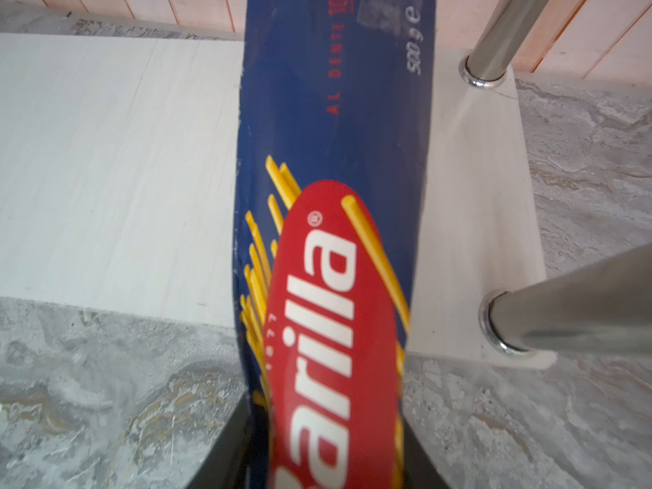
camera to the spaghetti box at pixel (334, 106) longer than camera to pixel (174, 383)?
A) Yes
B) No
B
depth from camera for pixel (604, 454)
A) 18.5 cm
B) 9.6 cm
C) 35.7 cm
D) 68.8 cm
A
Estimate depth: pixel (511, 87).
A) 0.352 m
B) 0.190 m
B
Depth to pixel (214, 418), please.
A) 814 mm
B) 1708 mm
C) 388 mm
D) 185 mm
D
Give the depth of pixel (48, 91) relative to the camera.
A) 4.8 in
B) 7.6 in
B
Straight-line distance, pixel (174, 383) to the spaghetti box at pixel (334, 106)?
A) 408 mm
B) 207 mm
B
